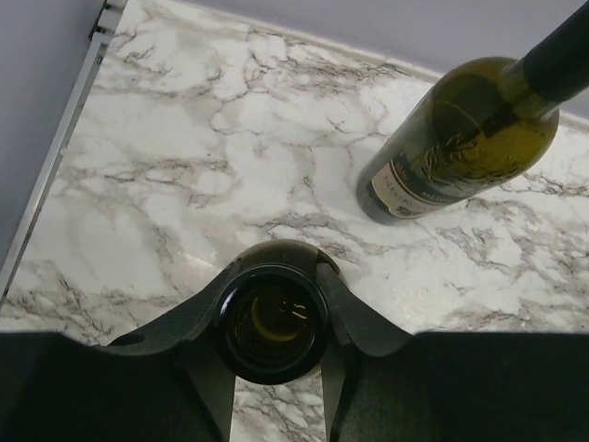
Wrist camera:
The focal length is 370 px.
**Camera-to-point at (90,44) range? Roughly is fine.**
Around 42 centimeters

**Depth reading at the point at (414,24)? Roughly is fine.**
Around 37 centimeters

**camera to the point at (373,149) distance pls
Roughly is fine.**
Around 40 centimeters

**Compared with the point at (127,129), is the point at (329,312) farther from the camera? True or false?**
False

